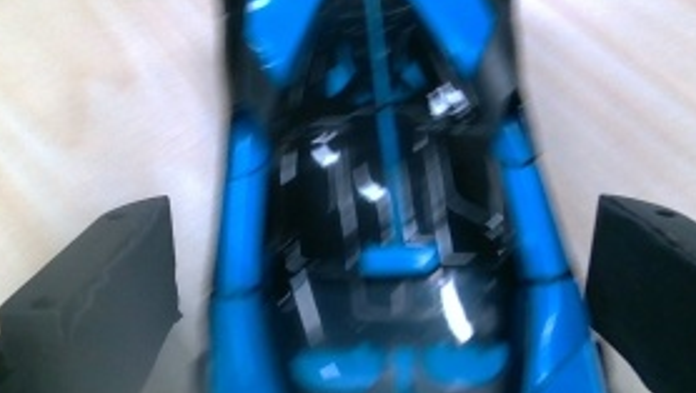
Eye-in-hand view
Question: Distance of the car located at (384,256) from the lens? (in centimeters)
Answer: About 9.2cm

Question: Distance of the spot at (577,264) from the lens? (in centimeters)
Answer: About 11.7cm

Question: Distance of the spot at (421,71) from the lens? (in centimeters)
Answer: About 10.9cm

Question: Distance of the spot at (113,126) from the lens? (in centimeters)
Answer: About 13.7cm

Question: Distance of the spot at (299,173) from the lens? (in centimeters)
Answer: About 10.0cm

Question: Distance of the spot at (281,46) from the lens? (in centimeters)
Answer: About 11.1cm

